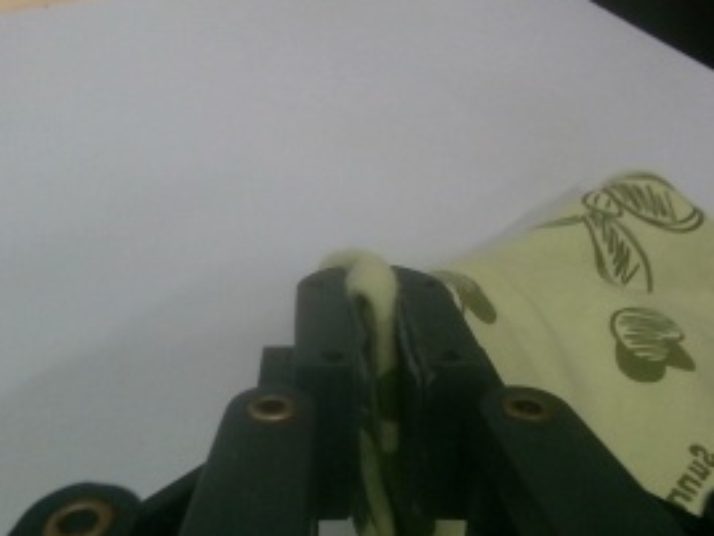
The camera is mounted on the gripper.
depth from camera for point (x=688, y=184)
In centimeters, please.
The camera is 32.9 centimeters from point (x=688, y=184).
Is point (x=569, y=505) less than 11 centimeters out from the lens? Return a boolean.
True
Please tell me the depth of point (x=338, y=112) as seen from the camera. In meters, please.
Maybe 0.283 meters.
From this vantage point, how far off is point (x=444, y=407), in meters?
Around 0.078 meters.
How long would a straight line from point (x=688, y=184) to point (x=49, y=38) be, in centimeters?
Looks like 33.7 centimeters.
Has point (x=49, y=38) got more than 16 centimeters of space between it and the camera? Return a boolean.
True
